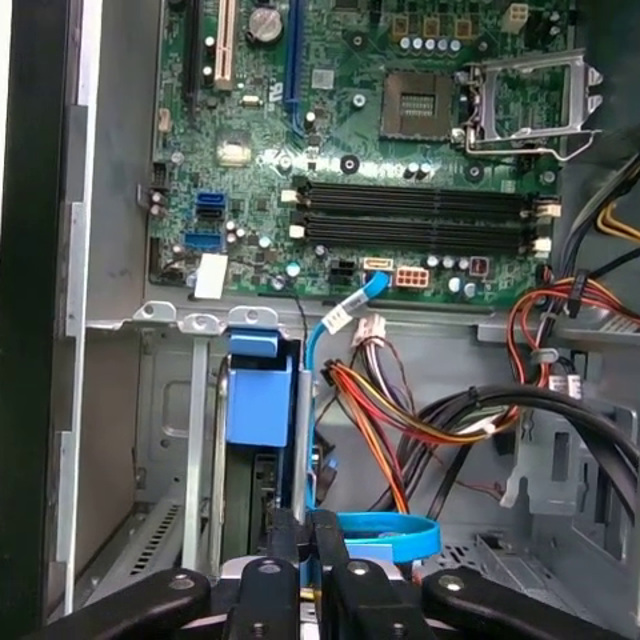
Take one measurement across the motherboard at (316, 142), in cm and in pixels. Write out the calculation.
True size: about 24.5 cm
Opposite edges: (155, 133), (558, 156)
Apparent size = sqrt((558 - 155)^2 + (156 - 133)^2) = 404 px
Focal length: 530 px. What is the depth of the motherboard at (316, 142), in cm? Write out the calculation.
Distance = focal length * true size / apparent size = 530 * 24.5 / 404 = 32.1 cm
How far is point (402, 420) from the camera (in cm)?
26.7
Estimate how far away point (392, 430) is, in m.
0.309
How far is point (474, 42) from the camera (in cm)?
31.5
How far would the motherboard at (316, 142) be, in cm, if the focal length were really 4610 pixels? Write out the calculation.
Distance = focal length * true size / apparent size = 4610 * 24.5 / 404 = 279.6 cm
